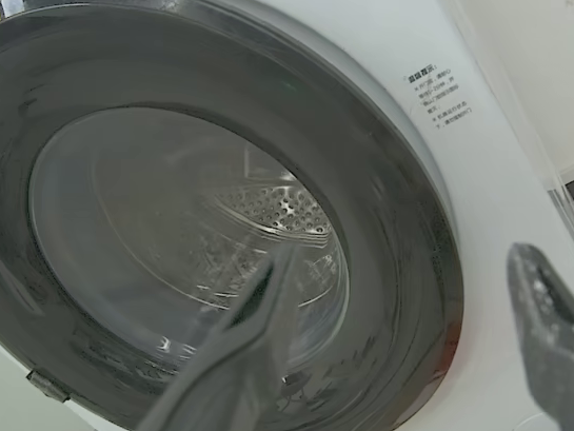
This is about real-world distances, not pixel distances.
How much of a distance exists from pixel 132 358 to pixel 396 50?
0.443m

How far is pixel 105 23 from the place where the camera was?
367 mm

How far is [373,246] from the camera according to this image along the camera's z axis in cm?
41.4

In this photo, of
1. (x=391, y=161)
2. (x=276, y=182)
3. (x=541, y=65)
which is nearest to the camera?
(x=391, y=161)

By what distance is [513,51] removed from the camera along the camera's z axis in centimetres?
91.9

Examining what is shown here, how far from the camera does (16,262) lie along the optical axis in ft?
1.842

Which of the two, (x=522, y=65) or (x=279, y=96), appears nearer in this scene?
(x=279, y=96)

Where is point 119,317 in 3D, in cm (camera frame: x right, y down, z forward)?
(-17.9, 11.2, 60.7)

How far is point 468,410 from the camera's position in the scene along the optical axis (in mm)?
545

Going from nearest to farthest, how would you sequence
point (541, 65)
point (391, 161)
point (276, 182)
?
point (391, 161) < point (276, 182) < point (541, 65)

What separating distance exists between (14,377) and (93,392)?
965mm

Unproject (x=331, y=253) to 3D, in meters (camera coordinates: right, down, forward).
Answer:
(0.042, 0.036, 0.493)

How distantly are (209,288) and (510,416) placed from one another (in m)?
0.368

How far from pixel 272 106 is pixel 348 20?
8.2 centimetres

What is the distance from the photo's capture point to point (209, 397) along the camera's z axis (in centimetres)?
8.0

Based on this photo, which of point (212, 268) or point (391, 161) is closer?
point (391, 161)

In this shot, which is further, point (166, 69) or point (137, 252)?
point (137, 252)

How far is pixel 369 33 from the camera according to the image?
0.367 m

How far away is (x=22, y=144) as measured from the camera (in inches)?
18.78

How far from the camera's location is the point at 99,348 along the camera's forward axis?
0.606 meters

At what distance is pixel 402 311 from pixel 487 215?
0.360 feet

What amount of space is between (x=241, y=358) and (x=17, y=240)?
52.4 cm

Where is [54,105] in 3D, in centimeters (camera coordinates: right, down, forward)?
(-17.5, -8.4, 44.0)
